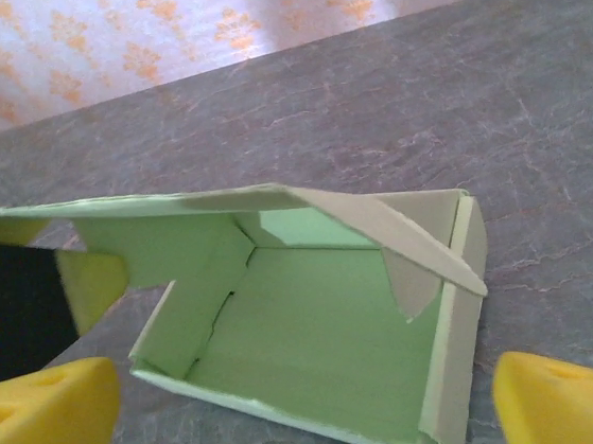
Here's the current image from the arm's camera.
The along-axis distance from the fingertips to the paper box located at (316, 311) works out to 11.5 cm.
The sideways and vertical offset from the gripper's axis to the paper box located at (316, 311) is 0.7 cm right and 7.4 cm down.
